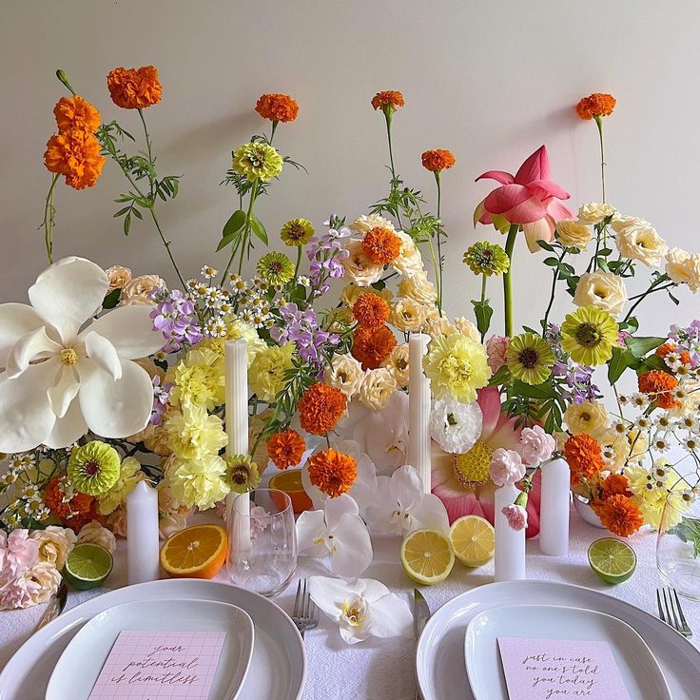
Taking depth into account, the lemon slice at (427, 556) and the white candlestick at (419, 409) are 164 mm apart.
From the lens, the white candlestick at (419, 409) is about 1206 mm away.
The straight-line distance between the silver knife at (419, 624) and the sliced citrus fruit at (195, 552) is 266 mm.
